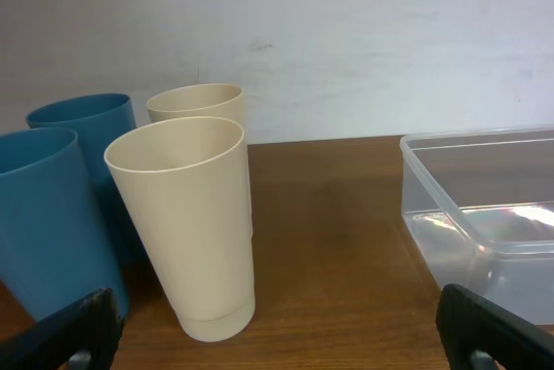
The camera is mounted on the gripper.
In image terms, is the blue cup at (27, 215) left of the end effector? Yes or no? yes
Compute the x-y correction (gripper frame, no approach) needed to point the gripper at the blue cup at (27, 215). left 162 mm / down 37 mm
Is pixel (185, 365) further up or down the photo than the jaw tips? down
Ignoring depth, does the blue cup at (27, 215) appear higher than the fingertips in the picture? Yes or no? yes
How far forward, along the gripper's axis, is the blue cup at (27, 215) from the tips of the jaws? 109 mm
